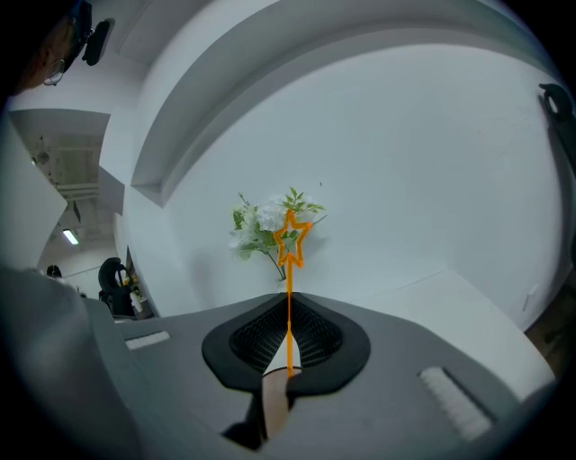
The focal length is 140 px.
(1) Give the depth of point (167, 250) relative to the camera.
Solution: 539 mm.
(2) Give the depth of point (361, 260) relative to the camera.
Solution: 269 mm.
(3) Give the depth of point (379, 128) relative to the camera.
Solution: 211 mm.
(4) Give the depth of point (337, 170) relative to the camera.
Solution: 259 mm.
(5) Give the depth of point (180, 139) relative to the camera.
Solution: 407 mm.
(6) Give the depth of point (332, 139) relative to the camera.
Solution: 251 mm.
